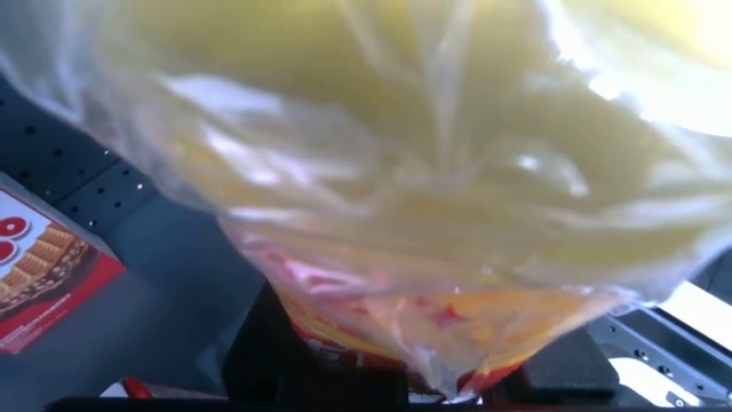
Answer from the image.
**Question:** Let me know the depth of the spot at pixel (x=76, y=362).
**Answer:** 29.0 centimeters

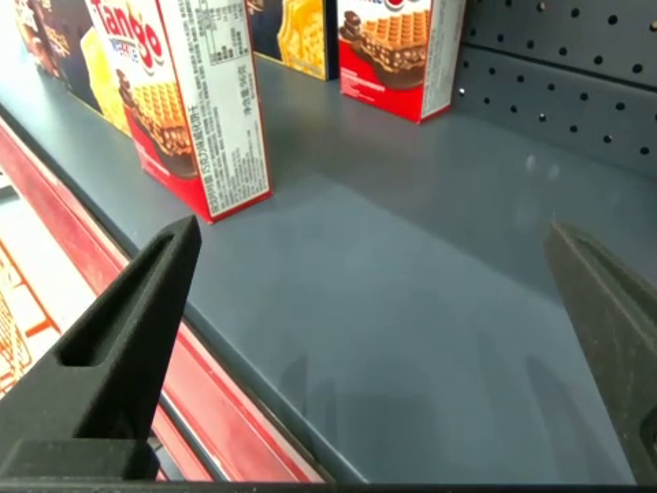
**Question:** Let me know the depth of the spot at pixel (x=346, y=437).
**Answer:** 19.2 centimeters

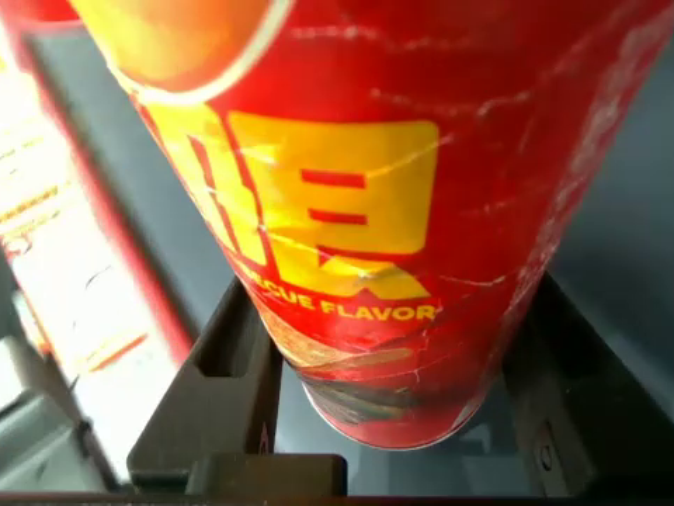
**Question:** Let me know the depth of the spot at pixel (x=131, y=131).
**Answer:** 29.3 centimeters

